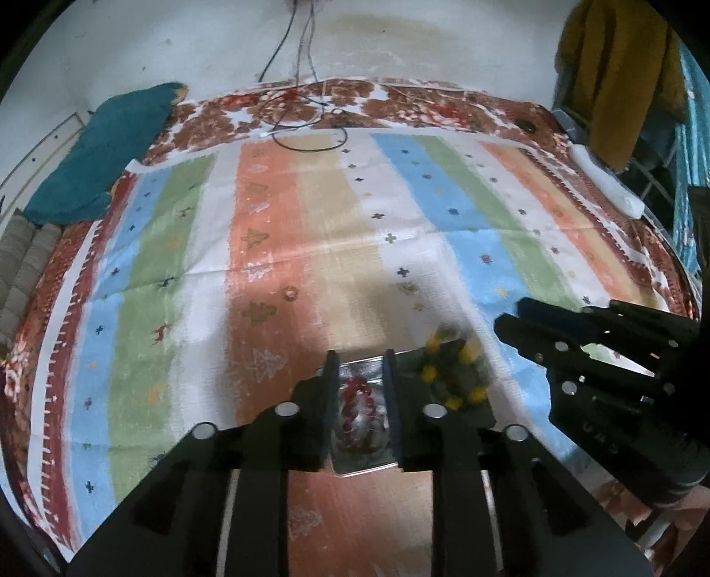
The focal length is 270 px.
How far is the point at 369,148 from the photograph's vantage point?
0.556 m

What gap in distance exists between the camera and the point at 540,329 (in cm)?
11.5

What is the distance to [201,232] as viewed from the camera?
37.4 centimetres

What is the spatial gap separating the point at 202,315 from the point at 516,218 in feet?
1.839

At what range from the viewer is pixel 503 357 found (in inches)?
11.46

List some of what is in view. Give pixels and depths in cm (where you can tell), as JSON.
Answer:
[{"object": "yellow-and-black beaded bracelet", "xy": [453, 373]}, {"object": "shiny metal tray", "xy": [362, 468]}, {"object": "red-and-white beaded bracelet", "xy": [355, 411]}, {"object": "teal pillow", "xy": [102, 151]}, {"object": "yellow garment", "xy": [621, 76]}, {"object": "striped cloth", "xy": [311, 231], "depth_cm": 39.0}]

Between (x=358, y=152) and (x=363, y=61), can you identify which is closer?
(x=358, y=152)

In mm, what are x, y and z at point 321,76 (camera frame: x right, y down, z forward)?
(-133, -760, 731)

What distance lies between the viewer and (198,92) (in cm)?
64.3

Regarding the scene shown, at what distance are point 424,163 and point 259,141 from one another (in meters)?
0.390

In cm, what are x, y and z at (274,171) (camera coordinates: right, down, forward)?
(-16.6, -23.6, 47.7)

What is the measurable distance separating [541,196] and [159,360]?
814 mm

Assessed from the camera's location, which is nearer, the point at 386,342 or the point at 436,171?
the point at 386,342

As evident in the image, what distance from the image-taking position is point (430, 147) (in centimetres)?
59.9

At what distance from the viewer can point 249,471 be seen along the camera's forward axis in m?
0.051

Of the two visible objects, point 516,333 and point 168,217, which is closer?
point 516,333

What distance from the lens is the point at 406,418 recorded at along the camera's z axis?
76 mm

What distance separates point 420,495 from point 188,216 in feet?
1.695
